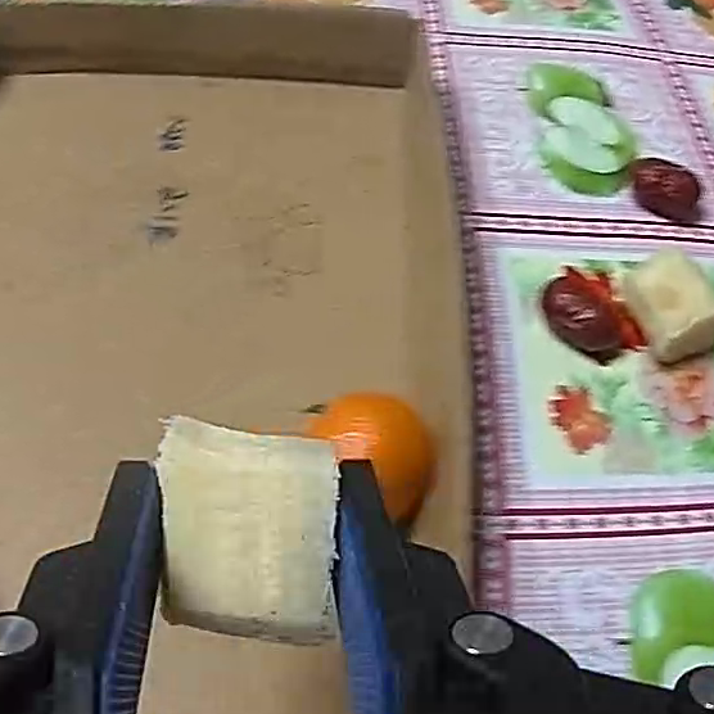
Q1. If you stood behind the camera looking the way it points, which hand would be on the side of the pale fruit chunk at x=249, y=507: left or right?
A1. left

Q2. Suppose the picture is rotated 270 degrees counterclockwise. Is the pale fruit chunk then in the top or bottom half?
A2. top

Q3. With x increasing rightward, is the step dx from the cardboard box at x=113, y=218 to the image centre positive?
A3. yes

